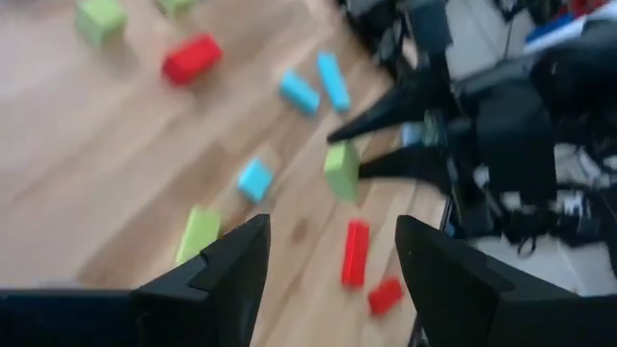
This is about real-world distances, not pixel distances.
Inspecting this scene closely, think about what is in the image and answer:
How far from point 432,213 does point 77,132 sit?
1.782 feet

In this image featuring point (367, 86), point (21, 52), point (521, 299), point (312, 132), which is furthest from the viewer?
point (367, 86)

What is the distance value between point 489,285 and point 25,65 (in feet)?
1.16

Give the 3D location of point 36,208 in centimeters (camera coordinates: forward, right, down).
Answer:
(23.6, -21.0, 2.5)

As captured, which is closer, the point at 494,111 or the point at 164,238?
the point at 494,111

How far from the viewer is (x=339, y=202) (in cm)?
44.1

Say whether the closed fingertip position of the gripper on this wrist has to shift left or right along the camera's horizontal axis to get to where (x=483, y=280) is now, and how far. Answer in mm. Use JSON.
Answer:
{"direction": "right", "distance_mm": 25}

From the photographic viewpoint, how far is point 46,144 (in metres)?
0.25

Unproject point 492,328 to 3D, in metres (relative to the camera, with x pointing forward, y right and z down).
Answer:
(0.062, 0.036, 0.030)

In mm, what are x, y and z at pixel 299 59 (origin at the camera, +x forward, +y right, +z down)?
(467, -17, -175)

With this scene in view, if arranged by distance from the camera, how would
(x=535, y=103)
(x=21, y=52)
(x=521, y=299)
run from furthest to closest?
(x=21, y=52) > (x=535, y=103) > (x=521, y=299)

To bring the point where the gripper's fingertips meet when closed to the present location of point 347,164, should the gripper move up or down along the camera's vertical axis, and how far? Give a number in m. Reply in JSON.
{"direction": "up", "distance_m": 0.028}

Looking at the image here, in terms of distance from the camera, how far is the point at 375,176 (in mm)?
243

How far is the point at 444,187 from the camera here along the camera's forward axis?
232 mm

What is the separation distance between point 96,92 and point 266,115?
18.2cm

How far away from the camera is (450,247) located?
0.08 m

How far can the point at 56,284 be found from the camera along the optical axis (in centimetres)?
23.3

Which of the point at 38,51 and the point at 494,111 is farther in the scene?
the point at 38,51

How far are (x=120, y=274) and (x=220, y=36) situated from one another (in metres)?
0.29

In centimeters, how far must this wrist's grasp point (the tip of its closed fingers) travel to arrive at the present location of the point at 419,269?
3.0

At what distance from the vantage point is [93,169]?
266 mm

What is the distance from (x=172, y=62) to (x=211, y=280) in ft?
1.02

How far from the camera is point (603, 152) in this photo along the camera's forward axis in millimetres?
196

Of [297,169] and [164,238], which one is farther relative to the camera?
[297,169]

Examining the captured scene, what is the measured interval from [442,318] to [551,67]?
0.638 ft

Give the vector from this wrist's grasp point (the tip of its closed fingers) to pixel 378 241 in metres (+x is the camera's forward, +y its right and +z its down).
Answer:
(0.361, 0.092, 0.079)

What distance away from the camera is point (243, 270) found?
73 mm
